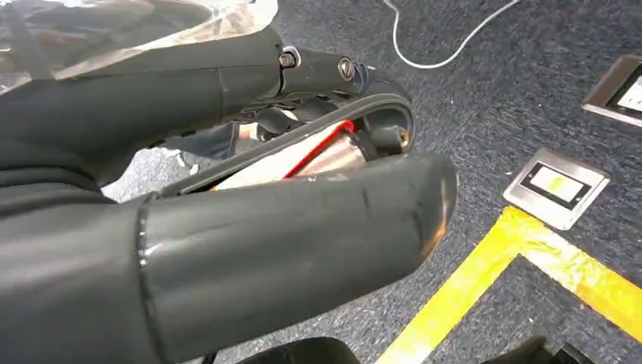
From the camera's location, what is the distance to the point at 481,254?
0.57 metres

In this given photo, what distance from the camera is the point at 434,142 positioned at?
2.410 ft

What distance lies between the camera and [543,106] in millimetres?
639

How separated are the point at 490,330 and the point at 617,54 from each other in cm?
57.0

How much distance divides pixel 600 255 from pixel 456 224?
218 mm

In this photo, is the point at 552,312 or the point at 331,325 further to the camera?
the point at 331,325

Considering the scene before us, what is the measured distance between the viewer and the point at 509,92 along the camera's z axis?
69.1cm

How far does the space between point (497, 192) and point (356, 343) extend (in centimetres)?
39.4

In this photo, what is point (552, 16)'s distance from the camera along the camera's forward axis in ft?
2.39

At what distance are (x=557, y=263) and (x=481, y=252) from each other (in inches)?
4.45

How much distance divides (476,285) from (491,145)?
28.3 centimetres

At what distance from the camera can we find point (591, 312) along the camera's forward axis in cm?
46.1

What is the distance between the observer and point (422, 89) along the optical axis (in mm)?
828

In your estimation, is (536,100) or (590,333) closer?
(590,333)

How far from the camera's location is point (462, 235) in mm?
606

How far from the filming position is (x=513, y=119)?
66.0 cm

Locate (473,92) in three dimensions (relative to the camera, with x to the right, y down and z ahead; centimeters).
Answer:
(33.7, -20.8, 74.0)

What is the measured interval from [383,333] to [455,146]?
410 mm

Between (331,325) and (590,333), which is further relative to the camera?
(331,325)

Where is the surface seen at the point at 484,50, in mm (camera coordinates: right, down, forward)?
(383, -324, 783)

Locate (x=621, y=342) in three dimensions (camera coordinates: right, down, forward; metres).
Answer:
(0.396, 0.213, 0.433)
